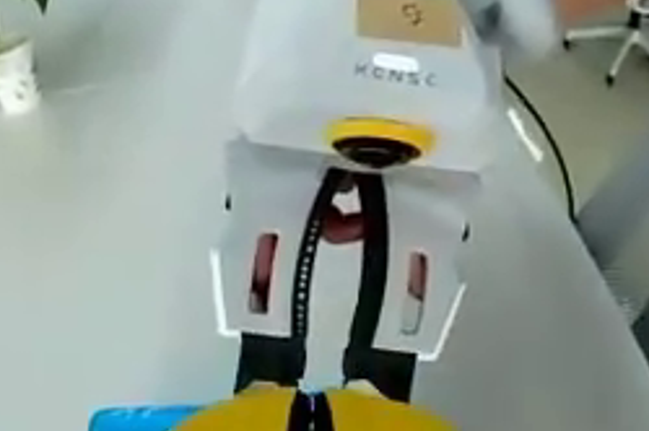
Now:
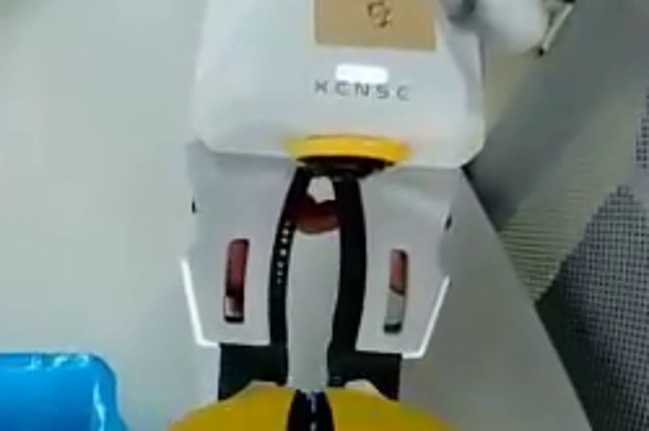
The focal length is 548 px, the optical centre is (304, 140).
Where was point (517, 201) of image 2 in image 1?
[617, 252]
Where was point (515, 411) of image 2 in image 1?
[622, 422]
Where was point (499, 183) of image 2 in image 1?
[604, 236]
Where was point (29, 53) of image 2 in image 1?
[166, 114]
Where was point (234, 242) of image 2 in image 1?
moved
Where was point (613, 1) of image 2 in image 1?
out of view
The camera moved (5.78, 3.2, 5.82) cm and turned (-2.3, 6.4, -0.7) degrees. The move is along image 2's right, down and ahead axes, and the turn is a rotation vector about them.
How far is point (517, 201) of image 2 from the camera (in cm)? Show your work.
In image 1: (617, 252)
Lens distortion: too large to triangulate
Estimated depth ~ 33.1 cm
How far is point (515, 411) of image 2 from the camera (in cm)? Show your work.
In image 1: (622, 422)
Lens distortion: too large to triangulate
Estimated depth ~ 21.5 cm
